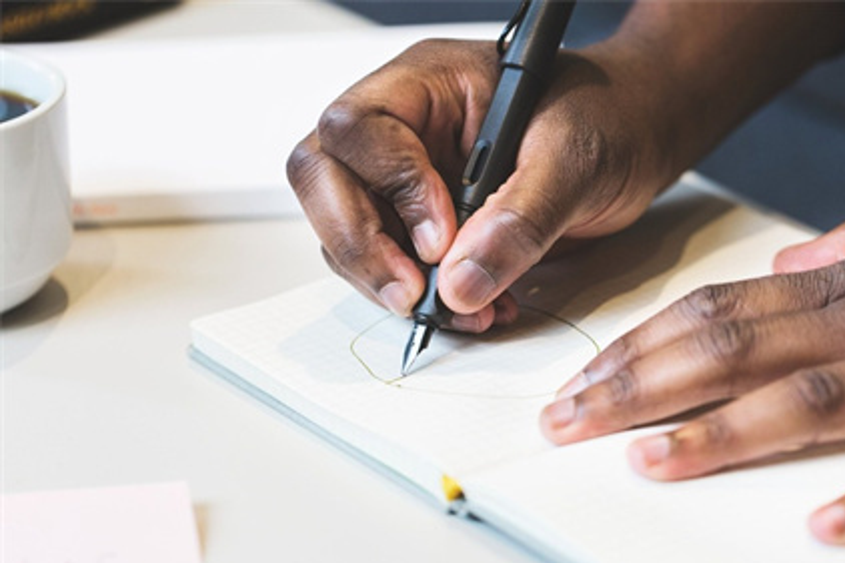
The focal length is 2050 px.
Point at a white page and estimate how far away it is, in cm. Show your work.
Location: (481, 371)
Edges: (259, 389), (805, 233)
Apparent span = sqrt((805 - 259)**2 + (389 - 233)**2) = 568 px
Actual span ~ 17.5 cm
Distance from the camera = focal length * actual span / apparent span = 2050 * 17.5 / 568 = 63.2 cm
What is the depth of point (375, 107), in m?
0.65
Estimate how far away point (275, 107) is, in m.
0.78
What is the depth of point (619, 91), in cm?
70.5
